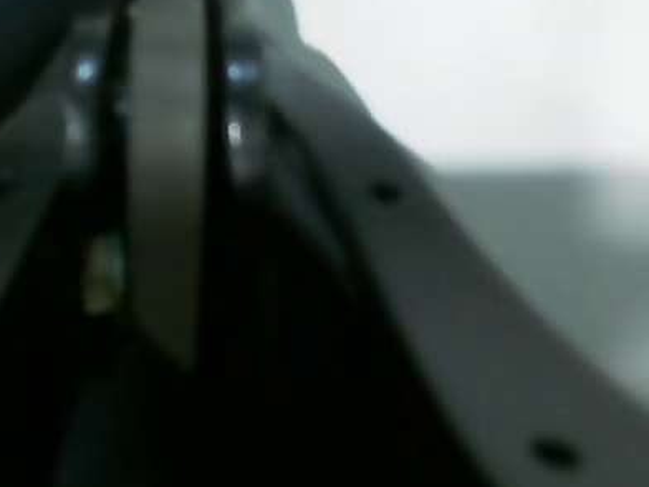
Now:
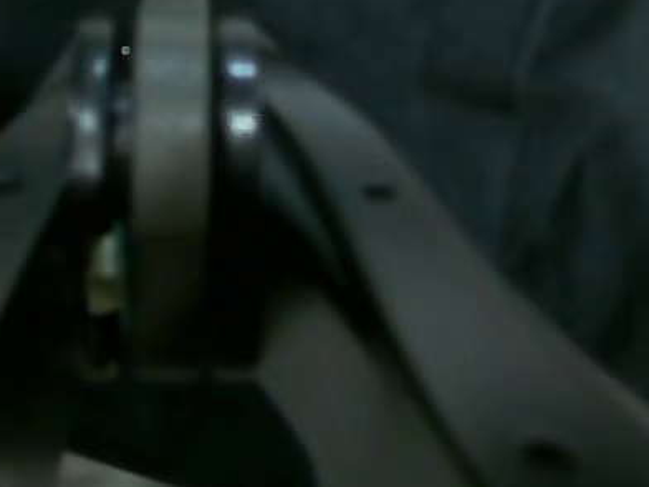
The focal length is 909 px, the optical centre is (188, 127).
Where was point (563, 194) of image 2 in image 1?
out of view
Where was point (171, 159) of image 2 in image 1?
moved
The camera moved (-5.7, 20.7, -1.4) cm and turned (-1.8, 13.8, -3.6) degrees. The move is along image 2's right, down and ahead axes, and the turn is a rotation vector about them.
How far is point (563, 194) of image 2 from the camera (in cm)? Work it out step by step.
Same point in image 1: out of view, so can't triangulate
Estimated depth: about 16.8 cm
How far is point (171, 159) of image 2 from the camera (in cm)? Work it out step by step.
Same point in image 1: it moved, so can't triangulate
Estimated depth: about 9.6 cm
